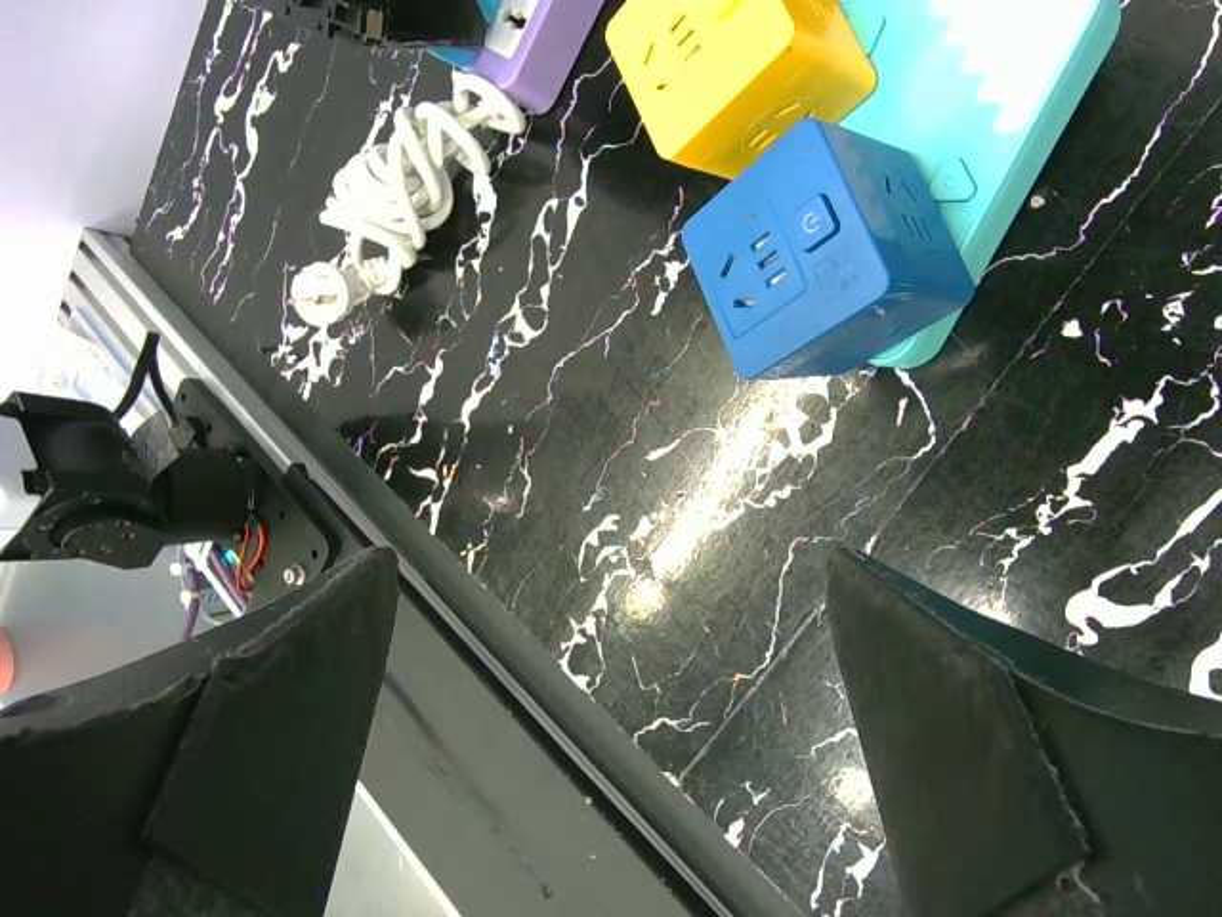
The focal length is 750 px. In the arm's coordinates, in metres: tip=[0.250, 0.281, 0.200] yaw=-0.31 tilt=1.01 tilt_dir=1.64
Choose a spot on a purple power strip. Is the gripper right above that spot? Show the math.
Purple power strip: pixel (537, 37)
Going straight down, the gripper lands at: (849, 525)
Gap right in the picture ≈ -0.128 m
Gap up in the picture ≈ 0.228 m
Picture right, in the arm's axes = (cos(yaw), sin(yaw)) = (cos(-0.31), sin(-0.31)) = (0.952, -0.305)
Picture up, in the arm's axes = (-sin(yaw), cos(yaw)) = (0.305, 0.952)
Move = gap right * picture right + gap up * picture up = -0.128 * (0.952, -0.305) + 0.228 * (0.305, 0.952) = (-0.052, 0.256) m
New position = tip + move = (0.250, 0.281) + (-0.052, 0.256) = (0.198, 0.537) m
Length of the move = sqrt((-0.052)^2 + 0.256^2) = 0.261 m
Lined up (within 0.02 m)? 0.261 >= 0.02, so no
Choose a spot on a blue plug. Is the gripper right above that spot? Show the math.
Blue plug: pixel (825, 256)
Going straight down, the gripper lands at: (849, 525)
Gap right in the picture ≈ 0.022 m (measured parallel to the ground, though from here the point appears left of the landing spot)
Gap up in the picture ≈ 0.080 m
Picture right, in the arm's axes = (cos(yaw), sin(yaw)) = (cos(-0.31), sin(-0.31)) = (0.952, -0.305)
Picture up, in the arm's axes = (-sin(yaw), cos(yaw)) = (0.305, 0.952)
Move = gap right * picture right + gap up * picture up = 0.022 * (0.952, -0.305) + 0.080 * (0.305, 0.952) = (0.045, 0.069) m
New position = tip + move = (0.250, 0.281) + (0.045, 0.069) = (0.295, 0.350) m
Length of the move = sqrt(0.045^2 + 0.069^2) = 0.082 m
Lined up (within 0.02 m)? 0.082 >= 0.02, so no
